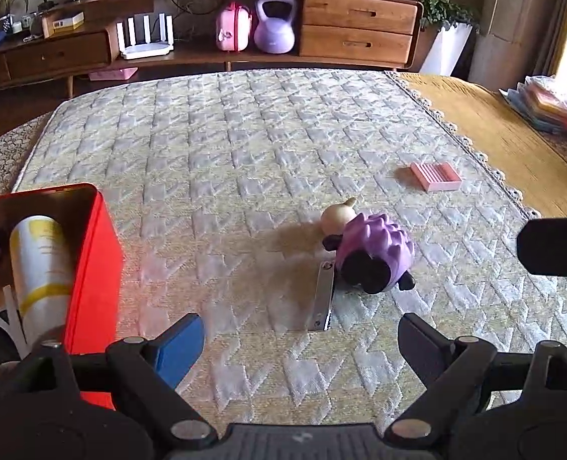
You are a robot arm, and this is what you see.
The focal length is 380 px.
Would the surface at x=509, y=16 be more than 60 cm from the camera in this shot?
Yes
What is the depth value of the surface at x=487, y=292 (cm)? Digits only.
25.7
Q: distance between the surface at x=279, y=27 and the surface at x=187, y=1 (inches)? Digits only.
22.1
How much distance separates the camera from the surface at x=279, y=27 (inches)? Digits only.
55.7
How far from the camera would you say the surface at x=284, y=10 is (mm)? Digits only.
1412
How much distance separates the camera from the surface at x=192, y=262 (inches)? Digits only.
10.6
